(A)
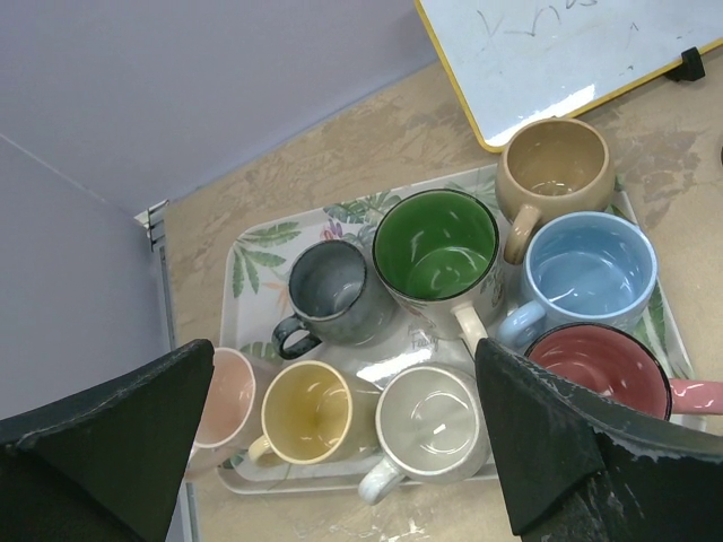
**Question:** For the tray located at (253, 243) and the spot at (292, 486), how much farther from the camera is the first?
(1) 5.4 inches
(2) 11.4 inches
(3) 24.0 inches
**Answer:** 1

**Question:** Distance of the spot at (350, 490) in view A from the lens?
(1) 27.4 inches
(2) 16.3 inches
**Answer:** 2

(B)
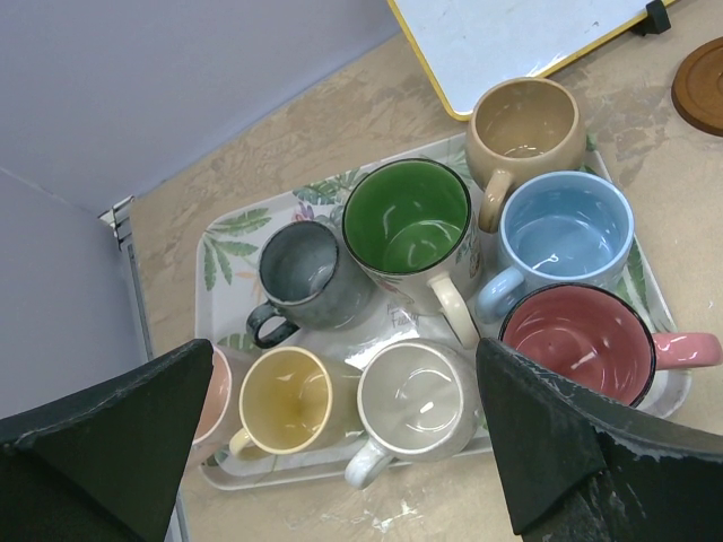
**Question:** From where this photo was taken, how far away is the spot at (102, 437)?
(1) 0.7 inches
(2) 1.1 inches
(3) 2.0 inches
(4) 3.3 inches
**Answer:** 4

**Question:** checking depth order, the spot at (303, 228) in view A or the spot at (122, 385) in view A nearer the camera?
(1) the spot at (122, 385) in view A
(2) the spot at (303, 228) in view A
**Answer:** 1

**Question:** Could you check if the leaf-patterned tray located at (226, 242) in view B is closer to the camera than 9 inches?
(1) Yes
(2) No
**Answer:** 2

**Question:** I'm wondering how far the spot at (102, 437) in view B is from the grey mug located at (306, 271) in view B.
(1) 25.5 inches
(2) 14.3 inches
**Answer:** 2

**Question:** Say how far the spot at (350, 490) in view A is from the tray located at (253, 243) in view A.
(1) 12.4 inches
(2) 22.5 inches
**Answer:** 1

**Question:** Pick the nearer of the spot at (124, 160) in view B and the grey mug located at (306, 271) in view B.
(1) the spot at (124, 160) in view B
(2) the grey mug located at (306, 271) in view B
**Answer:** 2

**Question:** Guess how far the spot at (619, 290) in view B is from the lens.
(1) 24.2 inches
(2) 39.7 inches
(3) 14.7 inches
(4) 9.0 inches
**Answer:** 3

